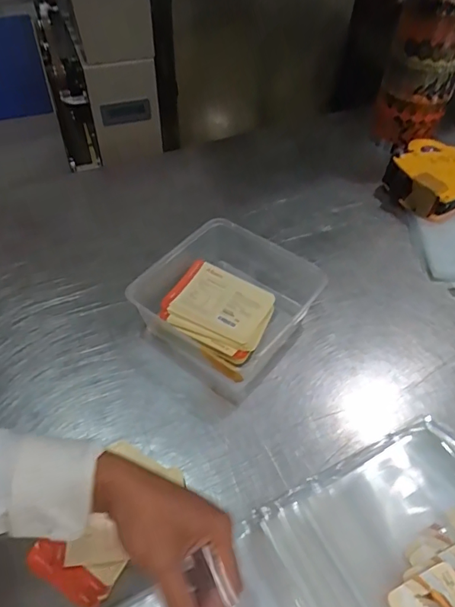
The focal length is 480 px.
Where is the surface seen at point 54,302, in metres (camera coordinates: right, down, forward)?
(-0.242, -0.001, 0.664)

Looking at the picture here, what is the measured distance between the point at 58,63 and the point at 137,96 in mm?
173

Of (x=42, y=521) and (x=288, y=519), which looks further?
(x=288, y=519)

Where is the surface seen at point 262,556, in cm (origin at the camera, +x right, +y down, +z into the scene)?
(3.5, 25.4, 47.8)

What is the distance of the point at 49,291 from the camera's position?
2.196 ft

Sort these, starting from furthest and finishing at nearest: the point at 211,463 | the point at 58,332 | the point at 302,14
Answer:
the point at 302,14 → the point at 58,332 → the point at 211,463

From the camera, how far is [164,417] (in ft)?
1.864

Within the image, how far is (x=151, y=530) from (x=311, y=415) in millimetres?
275

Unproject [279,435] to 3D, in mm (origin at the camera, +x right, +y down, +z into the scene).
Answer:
(60, 153, 551)

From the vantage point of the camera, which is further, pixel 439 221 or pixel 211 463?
pixel 439 221

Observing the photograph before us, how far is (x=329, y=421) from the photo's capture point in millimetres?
563

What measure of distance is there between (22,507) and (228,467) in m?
0.247

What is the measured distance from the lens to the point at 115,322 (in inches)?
25.29

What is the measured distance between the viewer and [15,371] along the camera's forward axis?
0.598 metres

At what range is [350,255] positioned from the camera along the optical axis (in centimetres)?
72.8

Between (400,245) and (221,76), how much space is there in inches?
27.95

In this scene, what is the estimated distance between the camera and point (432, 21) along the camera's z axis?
0.711 meters

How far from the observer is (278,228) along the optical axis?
2.467ft

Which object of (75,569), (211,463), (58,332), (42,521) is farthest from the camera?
(58,332)

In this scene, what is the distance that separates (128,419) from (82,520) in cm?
21.9

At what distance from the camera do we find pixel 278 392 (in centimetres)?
58.3

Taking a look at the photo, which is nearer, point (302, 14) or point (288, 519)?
point (288, 519)

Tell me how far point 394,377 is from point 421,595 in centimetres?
24.3
